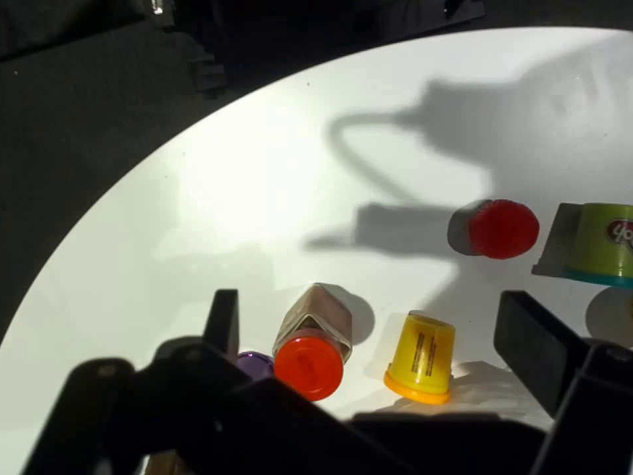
1. i need the depth for the spot at pixel (393, 261)
[a] 9.2 in [b] 15.6 in
b
2. Is the spot at pixel (397, 58) located more distant from the camera compared to the spot at pixel (234, 328)?
[a] No [b] Yes
b
3. How far away from the viewer does the spot at pixel (55, 199) sit?
[a] 20.0 in [b] 41.1 in
b
4. Between the spot at pixel (397, 58) and the spot at pixel (393, 261), how far is it?
[a] 8.8 in [b] 3.0 in [c] 6.2 in [d] 4.3 in
c
5. Can you measure the spot at pixel (55, 199) to the spot at pixel (223, 173)?
[a] 17.5 in [b] 32.6 in [c] 5.0 in [d] 9.4 in
b
6. Would you say the spot at pixel (295, 373) or the spot at pixel (223, 173) is farther from the camera?
[a] the spot at pixel (223, 173) [b] the spot at pixel (295, 373)
a
7. Compute the depth of the spot at pixel (421, 159) in camera coordinates.
[a] 15.0 in [b] 10.7 in
a
